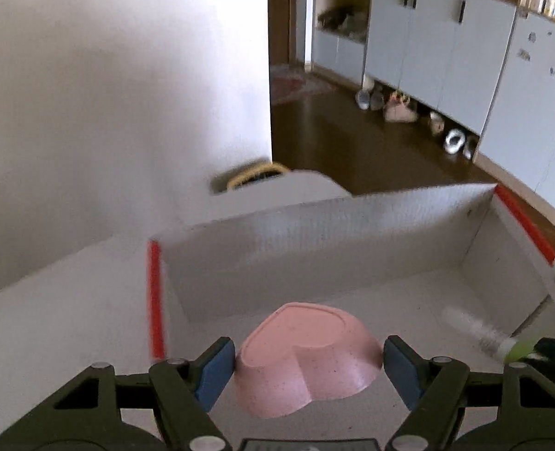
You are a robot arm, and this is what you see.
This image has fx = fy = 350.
Distance of the pink heart-shaped dish seen at (308, 362) relative to the point at (328, 138)? No need to be exact. Spell it out.
Answer: One hundred ninety-four centimetres
depth of the pink heart-shaped dish seen at (308, 362)
No need to be exact. Spell it out.
Answer: Thirteen centimetres
Tell me whether the point at (160, 300) is closer to the camera than the point at (348, 112). (yes/no)
Answer: Yes
